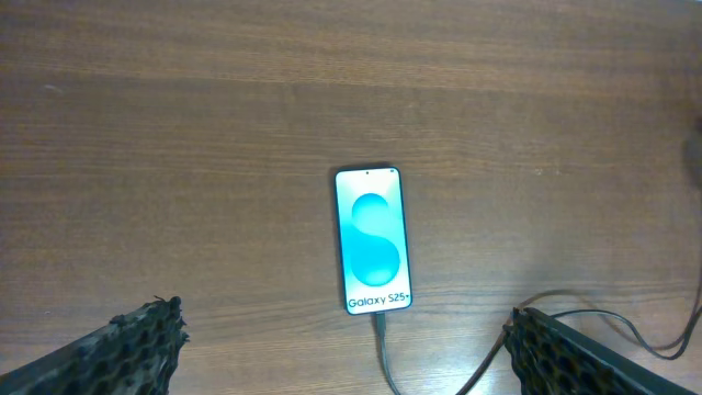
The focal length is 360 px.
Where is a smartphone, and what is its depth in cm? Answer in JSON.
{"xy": [374, 254], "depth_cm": 39.4}
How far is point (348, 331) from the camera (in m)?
0.390
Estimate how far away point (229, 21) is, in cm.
39.2
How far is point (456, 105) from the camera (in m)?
0.434
